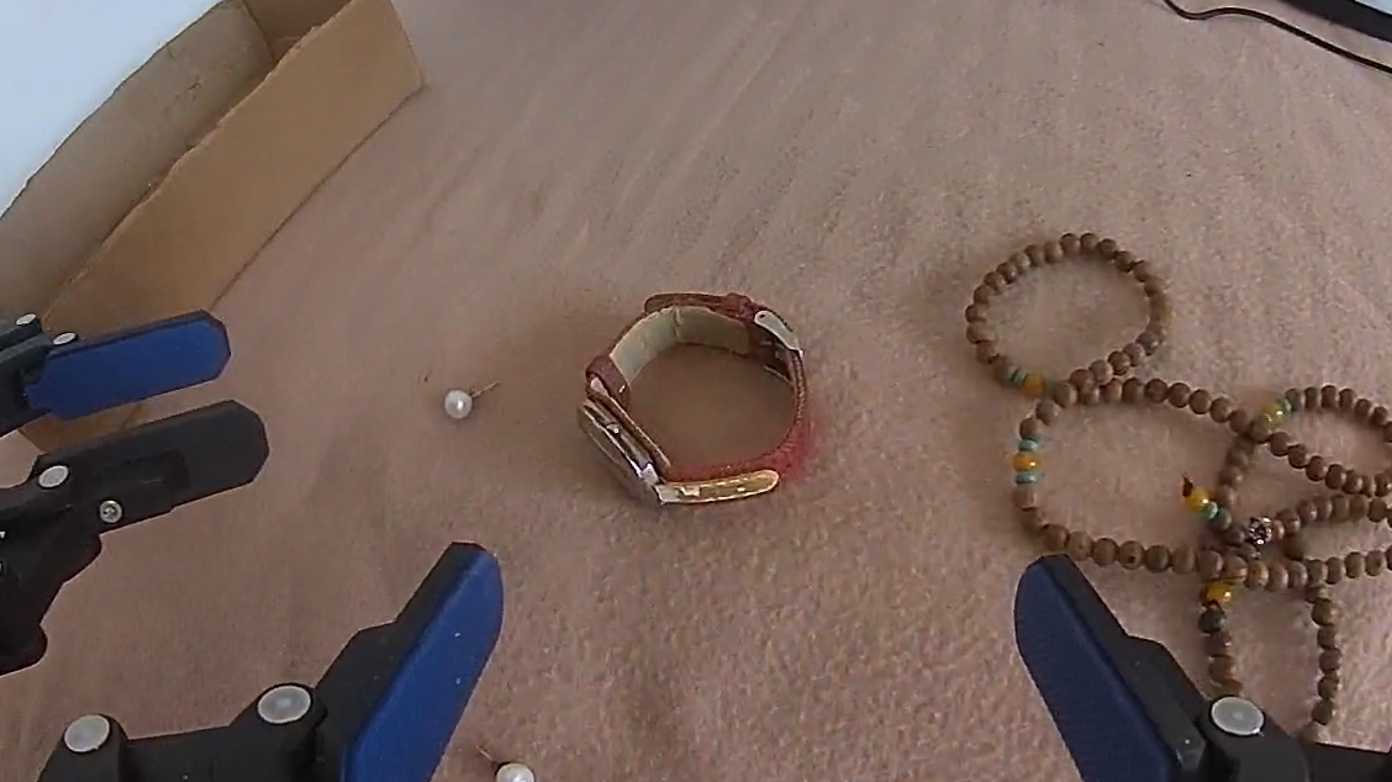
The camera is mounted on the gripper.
direct distance the box located at (170, 186)–the watch located at (739, 326) (cm): 22.7
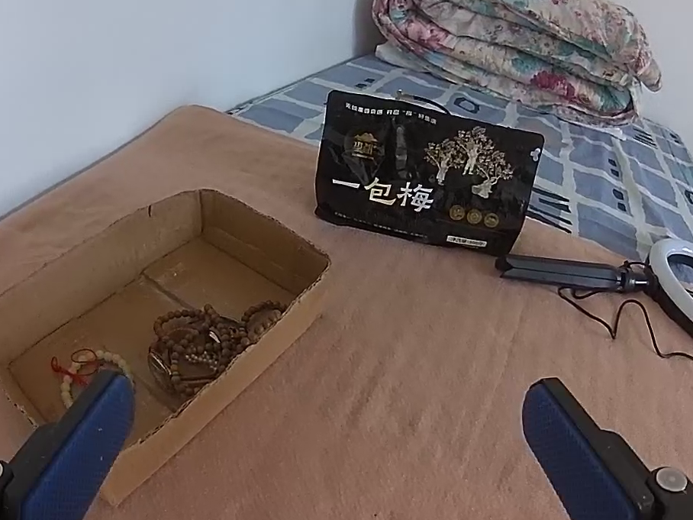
direct distance the black snack bag located at (398, 166)–the cardboard box located at (195, 249) (cm): 23.1
